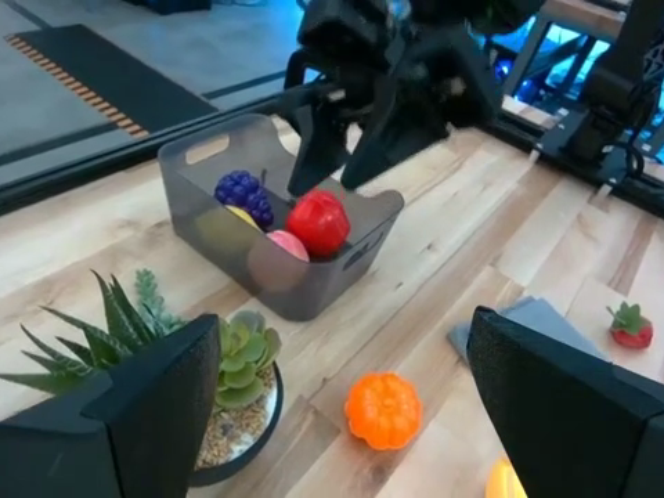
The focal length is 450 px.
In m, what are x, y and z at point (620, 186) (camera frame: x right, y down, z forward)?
(0.403, -0.088, 0.654)

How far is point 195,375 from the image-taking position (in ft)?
0.281

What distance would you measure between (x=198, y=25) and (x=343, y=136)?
137.92 inches

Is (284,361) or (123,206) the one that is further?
(123,206)

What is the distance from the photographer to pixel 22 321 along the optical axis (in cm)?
32.9

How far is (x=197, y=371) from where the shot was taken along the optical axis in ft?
0.284

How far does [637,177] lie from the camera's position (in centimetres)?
67.3

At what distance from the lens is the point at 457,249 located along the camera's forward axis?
50.3 cm

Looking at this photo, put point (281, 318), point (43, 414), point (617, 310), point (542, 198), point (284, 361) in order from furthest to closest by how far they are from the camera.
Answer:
point (542, 198), point (617, 310), point (281, 318), point (284, 361), point (43, 414)

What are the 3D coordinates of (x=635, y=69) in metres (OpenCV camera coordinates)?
(0.364, -0.216, 0.564)

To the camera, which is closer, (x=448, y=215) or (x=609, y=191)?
(x=448, y=215)

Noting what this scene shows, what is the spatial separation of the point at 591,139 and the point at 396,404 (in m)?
0.537

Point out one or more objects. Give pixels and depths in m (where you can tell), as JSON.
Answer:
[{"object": "tupperware", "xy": [216, 215], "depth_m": 0.367}, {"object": "yellow lemon", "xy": [245, 219]}, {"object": "red fruit", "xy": [318, 222], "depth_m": 0.413}]

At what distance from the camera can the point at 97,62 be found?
259.3cm

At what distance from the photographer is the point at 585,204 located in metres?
0.629

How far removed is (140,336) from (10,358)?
0.158 meters

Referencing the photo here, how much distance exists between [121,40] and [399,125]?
10.618 ft

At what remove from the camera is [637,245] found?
1.899 ft
